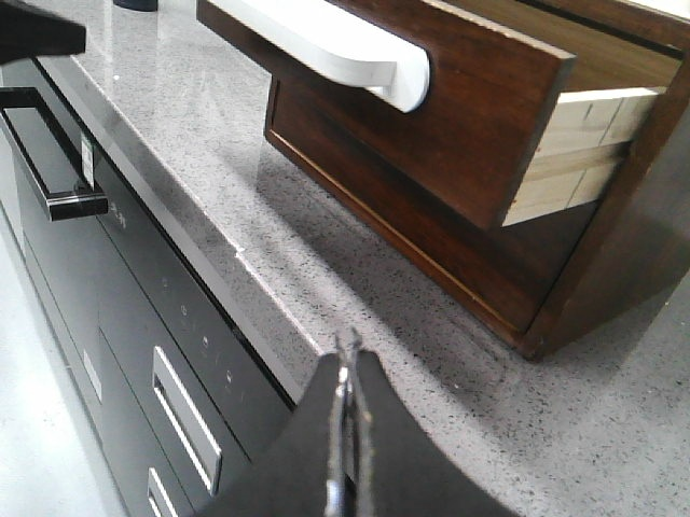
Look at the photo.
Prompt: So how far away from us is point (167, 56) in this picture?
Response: roughly 27.1 in

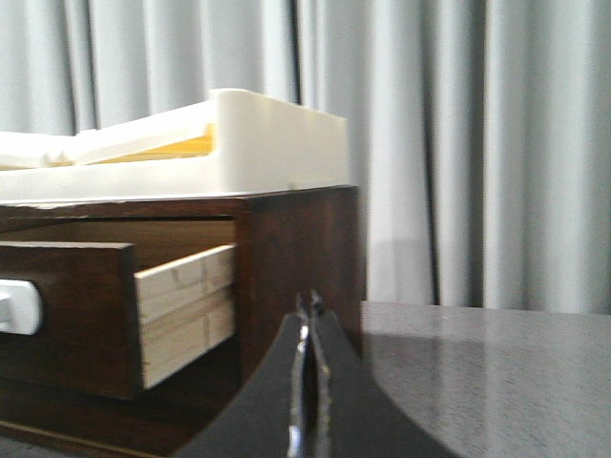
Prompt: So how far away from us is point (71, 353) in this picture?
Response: roughly 9.7 in

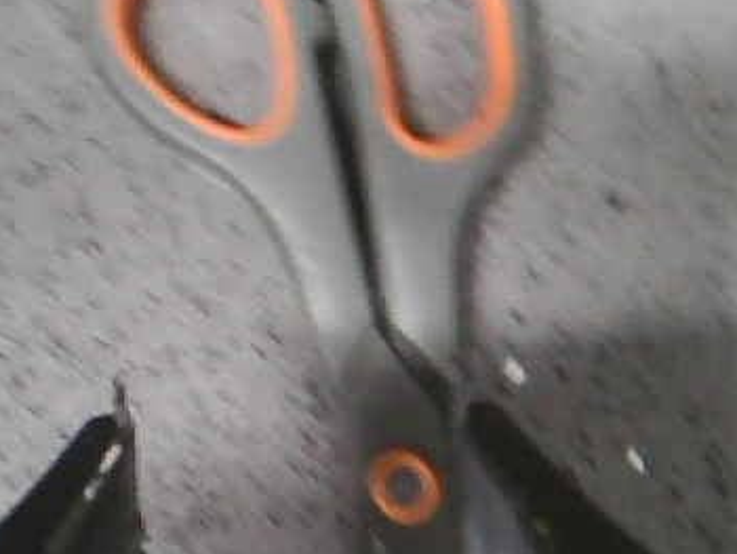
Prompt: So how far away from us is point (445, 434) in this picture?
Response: roughly 7.0 in

